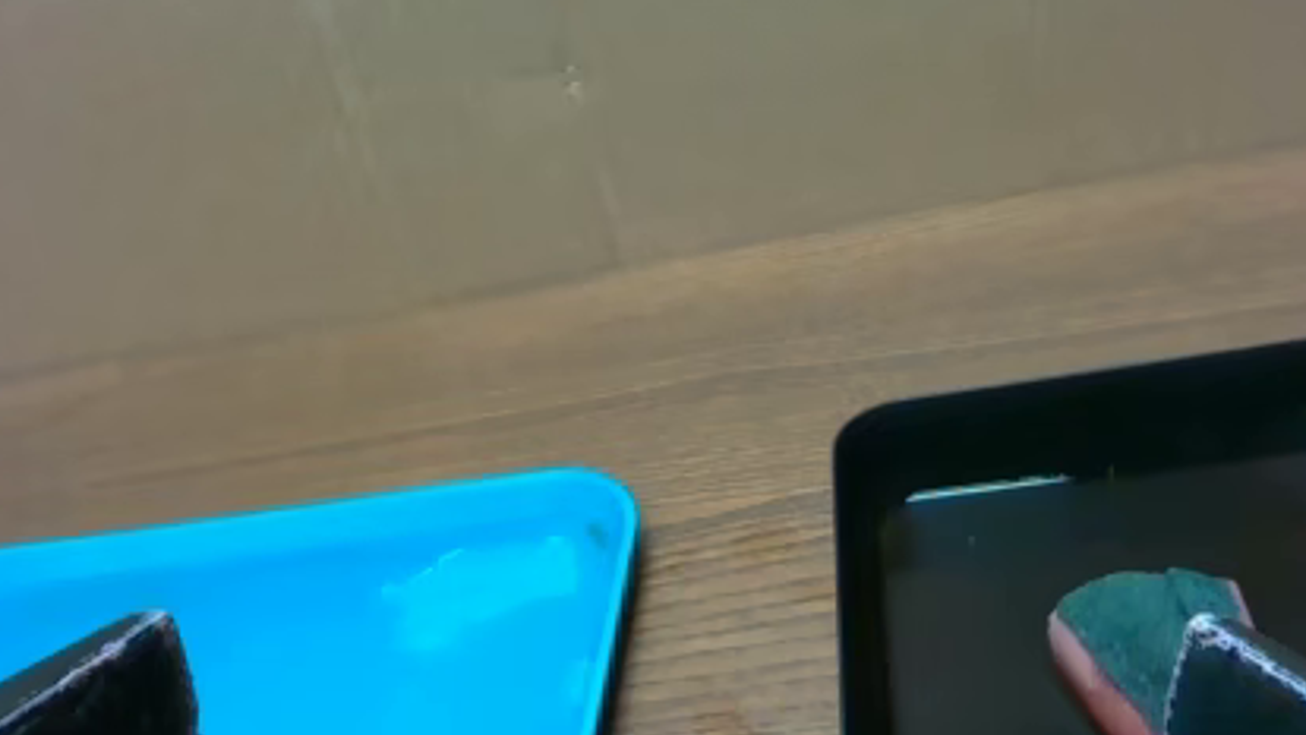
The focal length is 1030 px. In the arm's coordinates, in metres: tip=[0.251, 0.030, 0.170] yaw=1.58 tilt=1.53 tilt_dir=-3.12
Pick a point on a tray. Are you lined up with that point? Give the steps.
Tray: pixel (1285, 468)
Going straight down, the gripper lands: below the picture
Error right in the picture: about 0.165 m
Error up in the picture: about 0.213 m
Picture right, in the arm's axes = (cos(yaw), sin(yaw)) = (cos(1.58), sin(1.58)) = (-0.009, 1.000)
Picture up, in the arm's axes = (-sin(yaw), cos(yaw)) = (-1.000, -0.009)
Move = error right * picture right + error up * picture up = 0.165 * (-0.009, 1.000) + 0.213 * (-1.000, -0.009) = (-0.214, 0.163) m
New position = tip + move = (0.251, 0.030) + (-0.214, 0.163) = (0.037, 0.193) m
Length of the move = sqrt((-0.214)^2 + 0.163^2) = 0.269 m
Lined up (within 0.02 m)? 0.269 >= 0.02, so no
